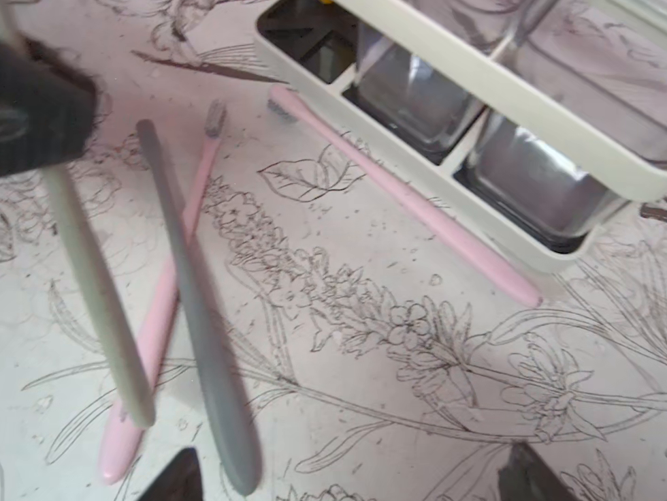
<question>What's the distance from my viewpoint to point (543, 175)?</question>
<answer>0.217 metres, roughly.</answer>
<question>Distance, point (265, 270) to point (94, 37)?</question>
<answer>Roughly 0.188 metres.</answer>
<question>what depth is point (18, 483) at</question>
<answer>Estimated at 0.211 metres.</answer>
